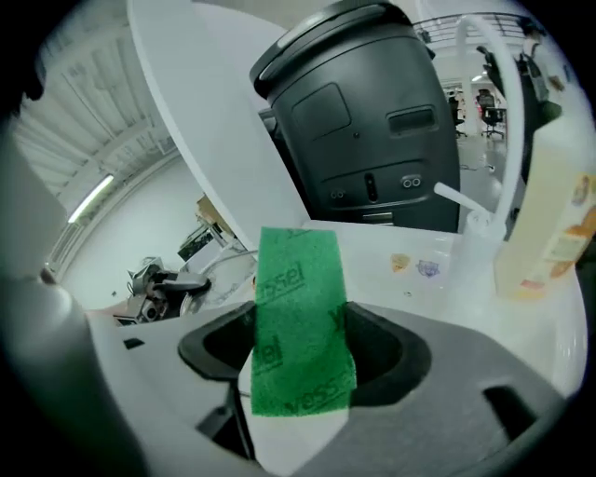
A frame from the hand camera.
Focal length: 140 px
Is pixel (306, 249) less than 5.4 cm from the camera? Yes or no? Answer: no
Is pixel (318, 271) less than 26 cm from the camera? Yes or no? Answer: yes
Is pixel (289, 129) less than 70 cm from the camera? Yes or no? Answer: yes
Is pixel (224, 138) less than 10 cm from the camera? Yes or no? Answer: no
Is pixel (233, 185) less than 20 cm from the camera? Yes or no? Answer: no
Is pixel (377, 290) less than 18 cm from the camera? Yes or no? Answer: no
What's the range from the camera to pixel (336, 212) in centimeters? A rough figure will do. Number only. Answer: 52
